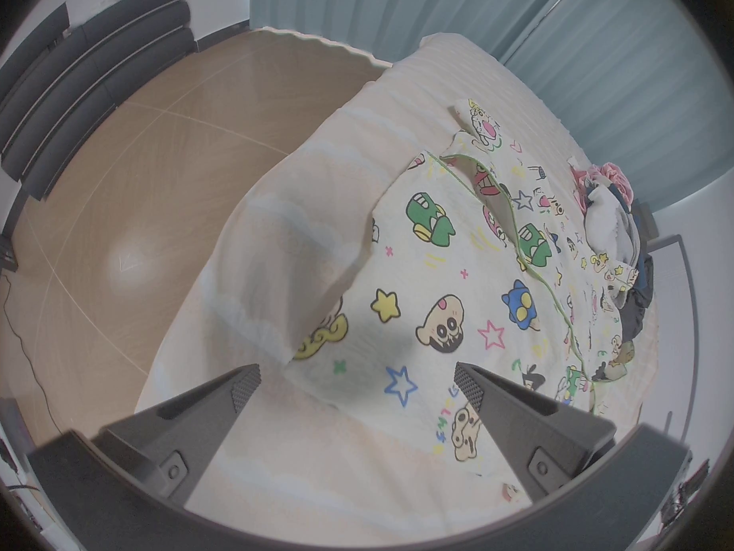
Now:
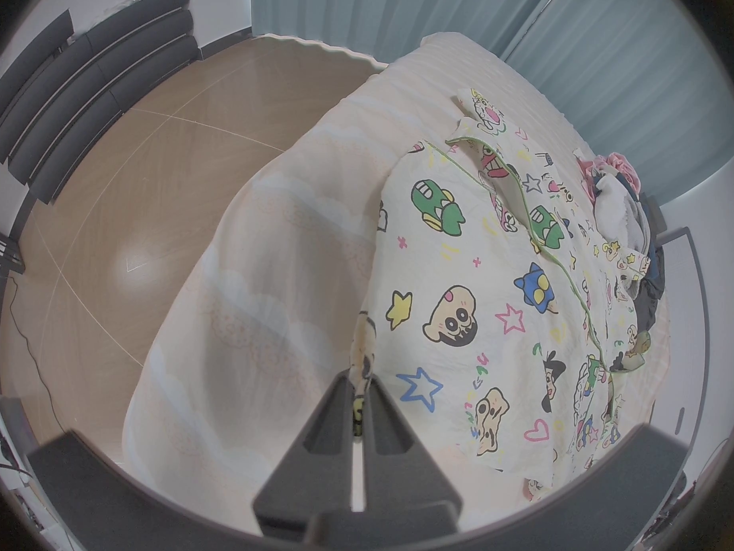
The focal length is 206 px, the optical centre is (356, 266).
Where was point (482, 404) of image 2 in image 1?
[462, 413]
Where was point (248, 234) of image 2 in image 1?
[244, 259]
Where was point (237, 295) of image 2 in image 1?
[235, 320]
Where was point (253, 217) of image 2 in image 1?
[248, 241]
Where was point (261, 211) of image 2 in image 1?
[256, 235]
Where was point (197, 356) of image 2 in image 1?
[201, 376]
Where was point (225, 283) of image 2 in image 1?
[223, 308]
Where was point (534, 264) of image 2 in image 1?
[518, 282]
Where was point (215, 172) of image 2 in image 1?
[209, 170]
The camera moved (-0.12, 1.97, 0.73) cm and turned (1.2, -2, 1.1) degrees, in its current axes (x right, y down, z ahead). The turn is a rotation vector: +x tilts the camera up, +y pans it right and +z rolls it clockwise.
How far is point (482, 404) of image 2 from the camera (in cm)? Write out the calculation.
Match in image 1: (462, 413)
Lens distortion: too large to triangulate
Estimated depth ≈ 9.7 cm
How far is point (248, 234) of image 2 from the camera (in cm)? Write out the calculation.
Match in image 1: (244, 259)
Lens distortion: too large to triangulate
Estimated depth ≈ 12.0 cm
